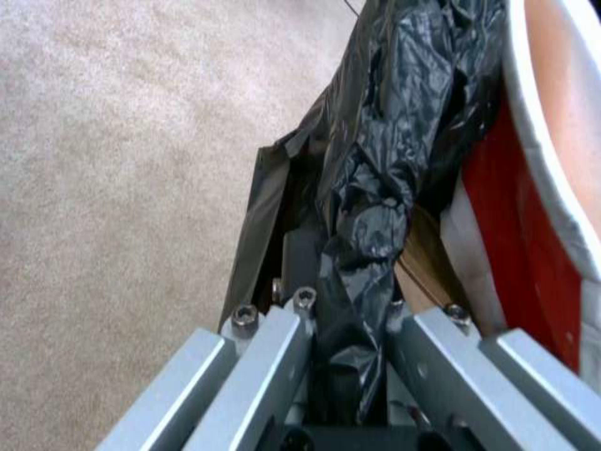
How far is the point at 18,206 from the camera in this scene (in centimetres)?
41.6

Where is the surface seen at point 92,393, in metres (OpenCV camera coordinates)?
(-0.254, 0.154, 0.369)

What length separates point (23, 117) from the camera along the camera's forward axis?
0.475 metres

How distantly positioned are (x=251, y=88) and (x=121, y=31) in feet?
1.036

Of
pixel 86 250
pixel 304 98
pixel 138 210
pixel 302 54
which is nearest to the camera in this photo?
pixel 86 250

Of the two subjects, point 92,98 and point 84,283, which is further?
point 92,98

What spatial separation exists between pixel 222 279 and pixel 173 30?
0.543 m

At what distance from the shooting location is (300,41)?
3.794ft

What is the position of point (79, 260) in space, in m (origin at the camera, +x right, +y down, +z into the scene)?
(-0.310, 0.039, 0.425)

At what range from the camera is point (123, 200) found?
499 millimetres

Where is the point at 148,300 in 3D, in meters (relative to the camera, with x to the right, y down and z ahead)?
(-0.224, 0.084, 0.450)

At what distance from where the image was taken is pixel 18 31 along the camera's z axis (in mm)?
541

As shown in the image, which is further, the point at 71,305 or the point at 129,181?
the point at 129,181

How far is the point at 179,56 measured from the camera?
74.5cm

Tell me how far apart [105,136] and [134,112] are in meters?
0.077

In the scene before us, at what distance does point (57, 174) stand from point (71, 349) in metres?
0.212

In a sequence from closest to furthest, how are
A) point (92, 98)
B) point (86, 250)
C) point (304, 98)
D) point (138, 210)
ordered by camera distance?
point (86, 250) → point (138, 210) → point (92, 98) → point (304, 98)

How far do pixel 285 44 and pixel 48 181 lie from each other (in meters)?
0.829

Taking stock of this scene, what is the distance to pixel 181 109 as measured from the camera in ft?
2.180

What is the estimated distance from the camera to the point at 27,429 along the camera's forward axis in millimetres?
328

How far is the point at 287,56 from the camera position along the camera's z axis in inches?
40.95

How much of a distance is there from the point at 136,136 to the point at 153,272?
0.218 m
